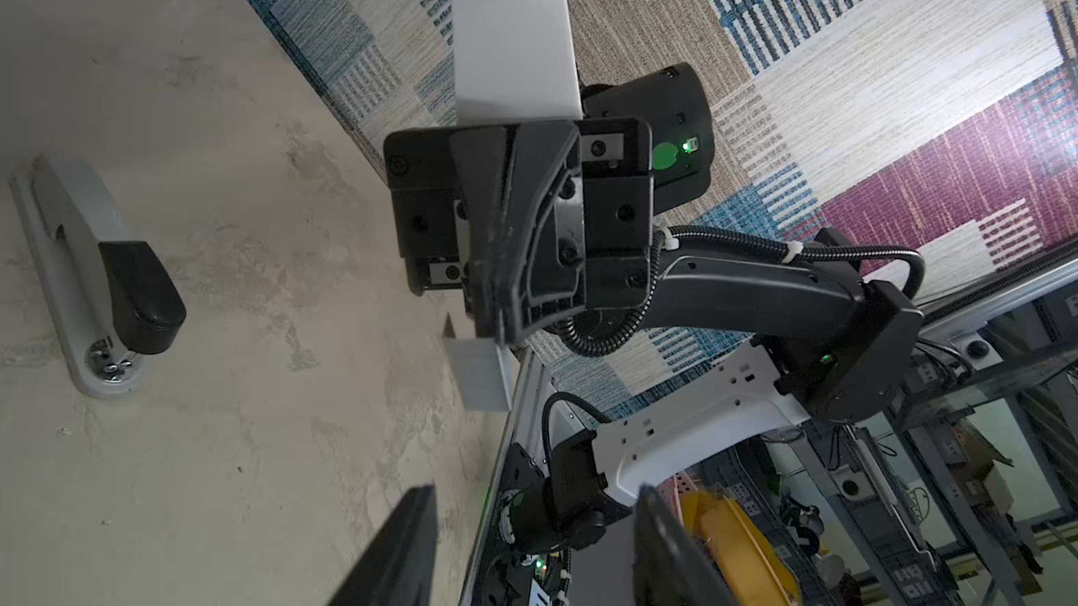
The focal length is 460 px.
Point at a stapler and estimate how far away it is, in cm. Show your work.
Pixel: (93, 249)
Endpoints: (62, 156), (141, 377)
Size in the image = √((141 − 62)² + (377 − 156)²) = 235 px
Physical size ≈ 14.5 cm
Depth = focal length × physical size / size in the image = 460 × 14.5 / 235 = 28.4 cm
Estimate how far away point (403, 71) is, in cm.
69.9
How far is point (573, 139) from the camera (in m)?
0.151
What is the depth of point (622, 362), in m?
0.795
